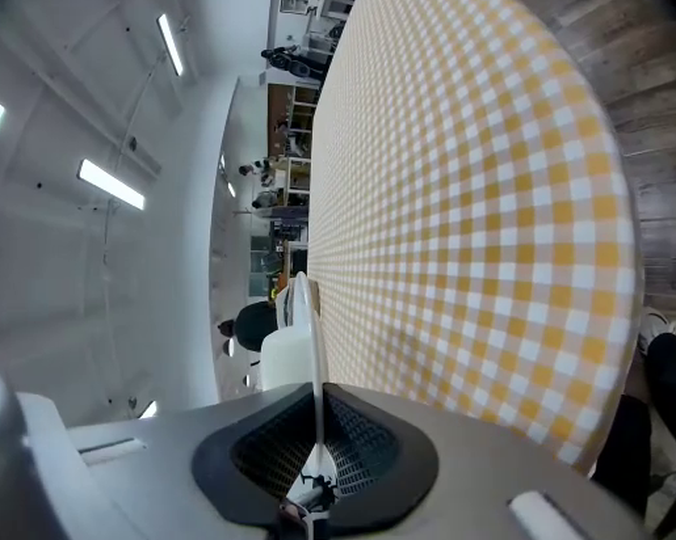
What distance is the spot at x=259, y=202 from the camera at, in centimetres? 355.6 cm
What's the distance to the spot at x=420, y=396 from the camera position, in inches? 6.2 in
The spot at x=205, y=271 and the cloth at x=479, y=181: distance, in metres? 3.808 m
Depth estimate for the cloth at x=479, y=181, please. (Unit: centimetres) 12.2 cm
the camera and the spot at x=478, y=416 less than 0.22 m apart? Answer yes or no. yes
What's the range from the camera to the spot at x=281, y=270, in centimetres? 257.6 cm
